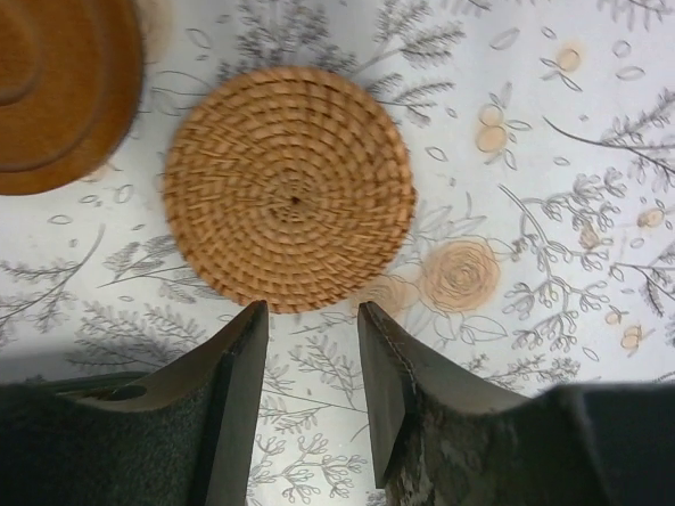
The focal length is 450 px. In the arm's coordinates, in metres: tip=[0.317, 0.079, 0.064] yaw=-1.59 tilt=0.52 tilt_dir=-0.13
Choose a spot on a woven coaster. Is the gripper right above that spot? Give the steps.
Woven coaster: at (289, 192)
Spot straight below the gripper: (306, 257)
Offset right in the image: about -0.007 m
Offset up in the image: about 0.030 m
Image right, in the arm's axes = (cos(yaw), sin(yaw)) = (cos(-1.59), sin(-1.59)) = (-0.019, -1.000)
Image up, in the arm's axes = (-sin(yaw), cos(yaw)) = (1.000, -0.019)
Move = offset right * image right + offset up * image up = -0.007 * (-0.019, -1.000) + 0.030 * (1.000, -0.019) = (0.030, 0.006) m
Goal = tip + move = (0.317, 0.079) + (0.030, 0.006) = (0.347, 0.085) m
Length of the move = sqrt(0.030^2 + 0.006^2) = 0.031 m
Lined up (within 0.02 m)? 0.031 >= 0.02, so no
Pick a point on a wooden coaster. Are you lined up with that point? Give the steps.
Wooden coaster: at (43, 52)
Spot straight below the gripper: (306, 257)
Offset right in the image: about -0.095 m
Offset up in the image: about 0.084 m
Image right, in the arm's axes = (cos(yaw), sin(yaw)) = (cos(-1.59), sin(-1.59)) = (-0.019, -1.000)
Image up, in the arm's axes = (-sin(yaw), cos(yaw)) = (1.000, -0.019)
Move = offset right * image right + offset up * image up = -0.095 * (-0.019, -1.000) + 0.084 * (1.000, -0.019) = (0.086, 0.093) m
Goal = tip + move = (0.317, 0.079) + (0.086, 0.093) = (0.403, 0.172) m
Length of the move = sqrt(0.086^2 + 0.093^2) = 0.127 m
Lined up (within 0.02 m)? 0.127 >= 0.02, so no
